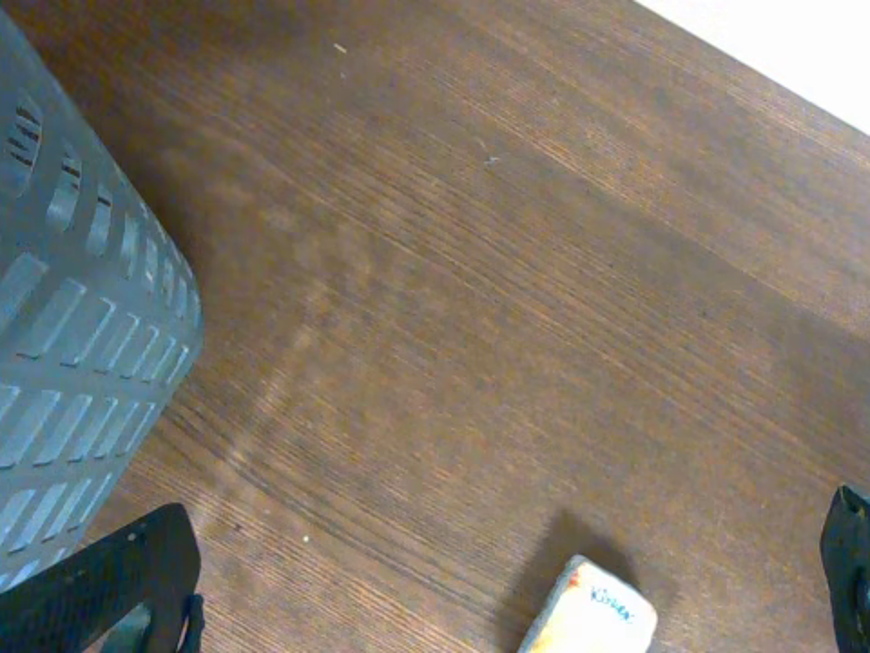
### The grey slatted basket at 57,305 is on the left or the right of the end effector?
left

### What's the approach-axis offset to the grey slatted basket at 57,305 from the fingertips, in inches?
3.7

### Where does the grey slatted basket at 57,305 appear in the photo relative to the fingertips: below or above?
above

